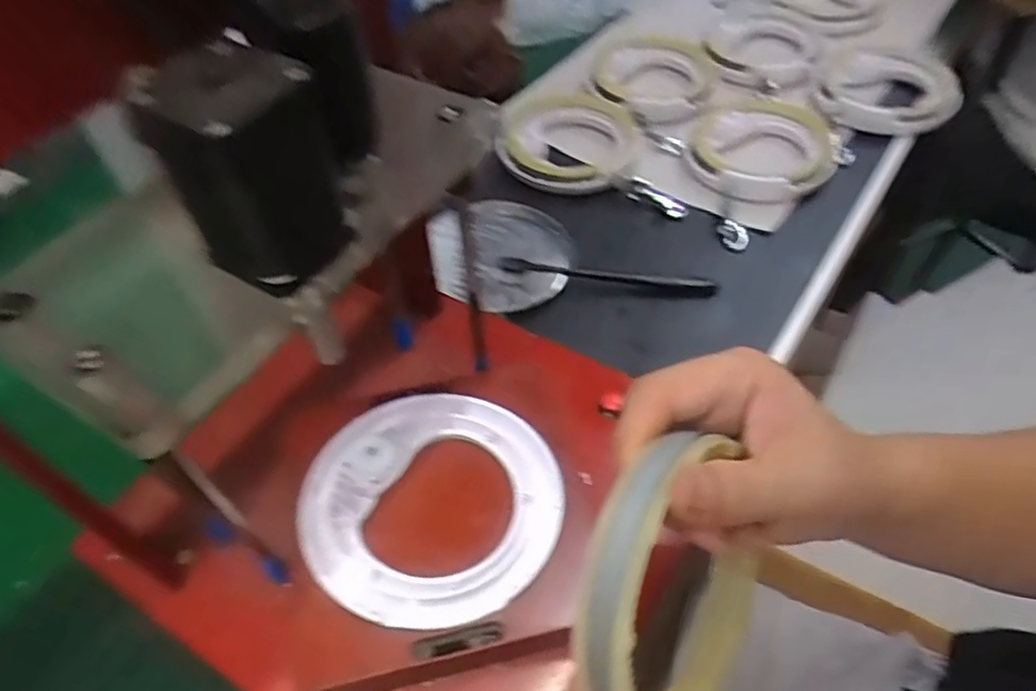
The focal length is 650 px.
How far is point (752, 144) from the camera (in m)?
0.605
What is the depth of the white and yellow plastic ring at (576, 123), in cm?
62.4
